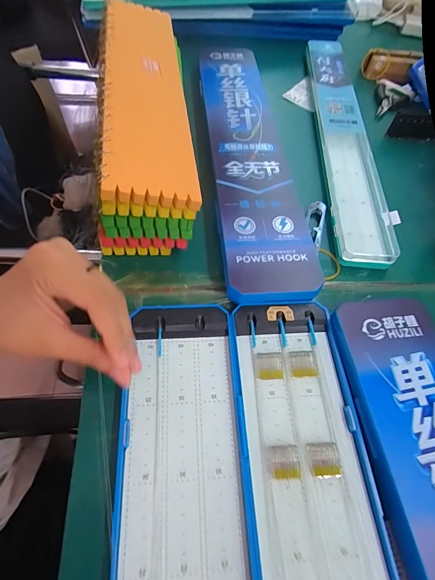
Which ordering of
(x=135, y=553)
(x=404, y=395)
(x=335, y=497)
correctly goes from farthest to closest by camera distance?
(x=404, y=395) → (x=335, y=497) → (x=135, y=553)

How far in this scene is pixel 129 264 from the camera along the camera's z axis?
1.039 ft

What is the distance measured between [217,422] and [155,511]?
0.069m

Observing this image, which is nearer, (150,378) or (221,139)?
(150,378)

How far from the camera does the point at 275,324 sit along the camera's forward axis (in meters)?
0.284

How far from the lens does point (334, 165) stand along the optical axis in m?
0.411

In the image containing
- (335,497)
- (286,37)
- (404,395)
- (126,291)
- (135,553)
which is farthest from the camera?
(286,37)

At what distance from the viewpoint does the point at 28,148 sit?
2.838 feet

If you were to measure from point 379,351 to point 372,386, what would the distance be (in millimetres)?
31

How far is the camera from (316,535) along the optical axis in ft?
0.701

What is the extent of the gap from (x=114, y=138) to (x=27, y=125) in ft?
2.348

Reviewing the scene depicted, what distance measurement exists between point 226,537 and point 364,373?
15.2 centimetres

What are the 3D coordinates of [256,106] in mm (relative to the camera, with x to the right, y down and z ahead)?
(53, -245, 433)

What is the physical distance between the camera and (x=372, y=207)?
0.376m

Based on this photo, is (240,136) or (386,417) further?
(240,136)

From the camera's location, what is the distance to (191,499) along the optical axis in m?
0.218

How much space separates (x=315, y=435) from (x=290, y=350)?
67 mm

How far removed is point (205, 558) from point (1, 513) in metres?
0.245

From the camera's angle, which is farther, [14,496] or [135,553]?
[14,496]

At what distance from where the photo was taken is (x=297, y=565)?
205 millimetres

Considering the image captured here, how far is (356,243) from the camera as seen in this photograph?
34.9 cm

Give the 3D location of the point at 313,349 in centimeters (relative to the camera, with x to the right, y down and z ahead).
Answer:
(8.2, 5.1, 27.7)

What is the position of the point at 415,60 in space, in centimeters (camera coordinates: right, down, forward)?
(32.4, -37.4, 52.8)
